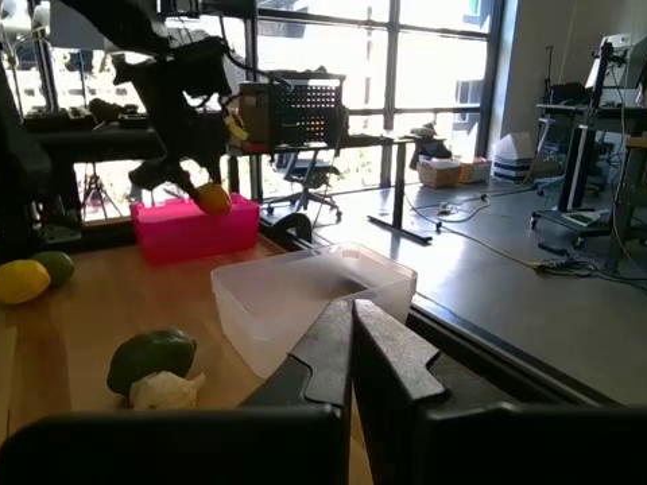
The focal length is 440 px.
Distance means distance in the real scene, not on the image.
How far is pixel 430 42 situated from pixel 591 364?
391.6 cm

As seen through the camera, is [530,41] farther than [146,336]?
Yes

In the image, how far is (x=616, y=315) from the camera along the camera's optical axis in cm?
234.6

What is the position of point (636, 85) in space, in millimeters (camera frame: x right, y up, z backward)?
(2064, 1035, -2918)

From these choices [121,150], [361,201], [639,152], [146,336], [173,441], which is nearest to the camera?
[173,441]

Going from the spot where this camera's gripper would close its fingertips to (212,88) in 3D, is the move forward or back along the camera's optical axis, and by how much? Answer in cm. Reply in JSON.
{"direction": "forward", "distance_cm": 45.1}

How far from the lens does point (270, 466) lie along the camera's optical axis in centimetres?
3.6

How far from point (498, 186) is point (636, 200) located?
2.558m

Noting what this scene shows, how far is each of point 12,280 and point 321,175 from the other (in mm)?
3588

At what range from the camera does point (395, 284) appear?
0.426 meters

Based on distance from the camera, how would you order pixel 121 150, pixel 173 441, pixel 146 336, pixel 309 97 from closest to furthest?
1. pixel 173 441
2. pixel 146 336
3. pixel 121 150
4. pixel 309 97

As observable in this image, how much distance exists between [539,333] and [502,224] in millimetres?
1931

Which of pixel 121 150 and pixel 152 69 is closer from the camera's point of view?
pixel 152 69

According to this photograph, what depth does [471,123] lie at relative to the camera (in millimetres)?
5425

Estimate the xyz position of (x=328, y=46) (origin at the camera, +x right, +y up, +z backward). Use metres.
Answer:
(0.043, 1.852, -4.152)

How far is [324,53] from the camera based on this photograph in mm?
4158

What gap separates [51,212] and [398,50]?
4486 millimetres

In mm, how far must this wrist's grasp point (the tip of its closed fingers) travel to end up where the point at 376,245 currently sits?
3264

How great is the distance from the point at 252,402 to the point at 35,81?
382.8cm

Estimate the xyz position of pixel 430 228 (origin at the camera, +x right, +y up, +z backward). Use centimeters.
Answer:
(90.7, 12.0, -375.1)

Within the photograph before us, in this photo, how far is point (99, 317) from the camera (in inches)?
19.09

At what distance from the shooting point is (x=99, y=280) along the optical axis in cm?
57.8

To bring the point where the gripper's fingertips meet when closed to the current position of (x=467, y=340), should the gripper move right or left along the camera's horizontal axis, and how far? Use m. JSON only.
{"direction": "right", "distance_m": 0.127}

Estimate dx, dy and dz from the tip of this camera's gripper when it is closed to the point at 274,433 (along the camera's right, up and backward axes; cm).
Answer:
(-1.2, 0.4, 7.5)

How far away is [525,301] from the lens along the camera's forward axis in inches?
97.99

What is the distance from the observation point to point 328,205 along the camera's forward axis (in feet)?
12.873

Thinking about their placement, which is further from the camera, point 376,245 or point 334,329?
point 376,245
